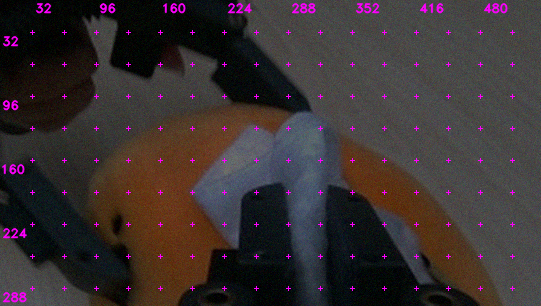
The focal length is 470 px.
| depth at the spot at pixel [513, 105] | 0.31 m |
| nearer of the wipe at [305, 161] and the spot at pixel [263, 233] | the spot at pixel [263, 233] |
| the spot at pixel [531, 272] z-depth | 0.23 m |
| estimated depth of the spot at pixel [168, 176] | 0.12 m |
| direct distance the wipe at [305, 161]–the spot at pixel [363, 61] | 0.25 m |
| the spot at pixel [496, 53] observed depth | 0.35 m |
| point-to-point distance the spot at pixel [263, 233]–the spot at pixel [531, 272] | 0.20 m |
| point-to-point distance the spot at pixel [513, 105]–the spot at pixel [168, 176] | 0.27 m |
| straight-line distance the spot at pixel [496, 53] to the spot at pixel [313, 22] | 0.13 m |
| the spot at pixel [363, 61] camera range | 0.34 m |
